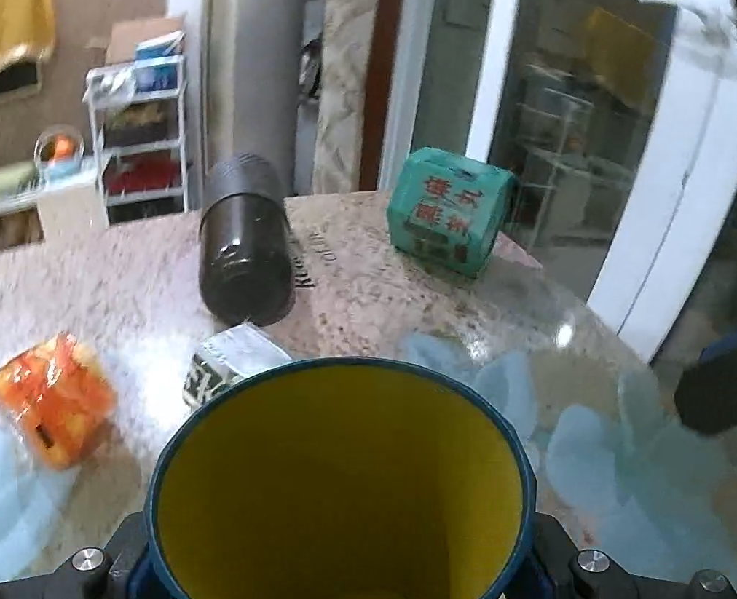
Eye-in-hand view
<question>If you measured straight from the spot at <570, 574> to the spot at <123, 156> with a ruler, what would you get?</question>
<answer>Somewhere around 1.83 meters.</answer>
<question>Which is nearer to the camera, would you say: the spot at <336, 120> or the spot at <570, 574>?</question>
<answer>The closer one is the spot at <570, 574>.</answer>
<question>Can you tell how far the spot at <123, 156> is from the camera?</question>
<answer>The depth is 1.49 meters.</answer>
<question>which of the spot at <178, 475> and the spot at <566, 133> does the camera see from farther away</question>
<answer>I think the spot at <566, 133>.</answer>
